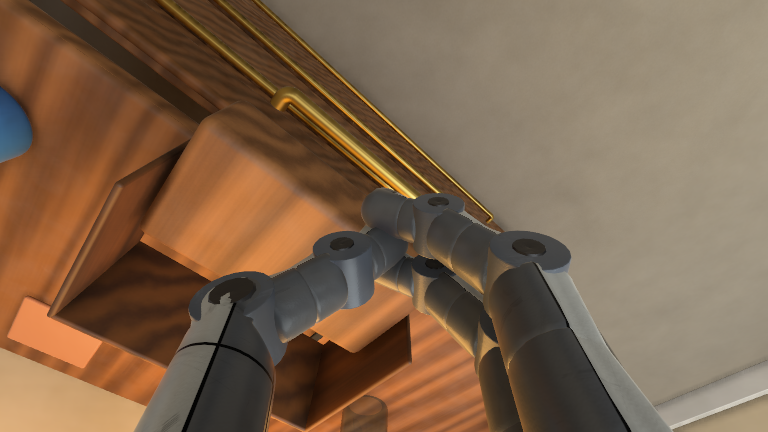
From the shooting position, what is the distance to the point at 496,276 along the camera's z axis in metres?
0.07

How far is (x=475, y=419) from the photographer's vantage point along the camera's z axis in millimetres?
685

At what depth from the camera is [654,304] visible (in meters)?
1.56

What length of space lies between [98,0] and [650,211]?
5.550ft

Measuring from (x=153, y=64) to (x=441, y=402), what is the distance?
745 millimetres

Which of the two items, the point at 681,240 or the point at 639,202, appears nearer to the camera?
the point at 639,202

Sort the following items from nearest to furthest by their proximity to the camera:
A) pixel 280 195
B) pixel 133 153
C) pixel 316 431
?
pixel 280 195, pixel 133 153, pixel 316 431

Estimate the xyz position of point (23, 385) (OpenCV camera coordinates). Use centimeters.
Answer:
(-77.9, 36.6, 71.3)

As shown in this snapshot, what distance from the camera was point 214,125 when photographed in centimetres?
25.0

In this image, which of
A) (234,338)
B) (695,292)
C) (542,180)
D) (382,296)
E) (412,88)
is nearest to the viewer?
(234,338)

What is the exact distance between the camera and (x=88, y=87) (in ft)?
1.20

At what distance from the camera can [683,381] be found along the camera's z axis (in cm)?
185.3

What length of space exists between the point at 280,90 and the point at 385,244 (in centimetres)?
25.1

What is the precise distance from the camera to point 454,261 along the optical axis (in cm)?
8.8

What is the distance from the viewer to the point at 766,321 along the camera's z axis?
160.1cm

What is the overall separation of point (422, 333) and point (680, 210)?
1.35 m

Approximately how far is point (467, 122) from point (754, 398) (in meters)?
2.17

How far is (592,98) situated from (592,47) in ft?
0.52

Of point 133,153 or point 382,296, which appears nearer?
point 382,296

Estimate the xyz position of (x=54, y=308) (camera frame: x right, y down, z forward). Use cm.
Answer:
(-29.0, 8.1, 29.0)

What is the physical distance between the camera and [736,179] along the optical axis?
1232 mm

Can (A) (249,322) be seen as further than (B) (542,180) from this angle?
No

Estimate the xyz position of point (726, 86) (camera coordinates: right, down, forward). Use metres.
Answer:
(1.110, -0.420, 1.069)
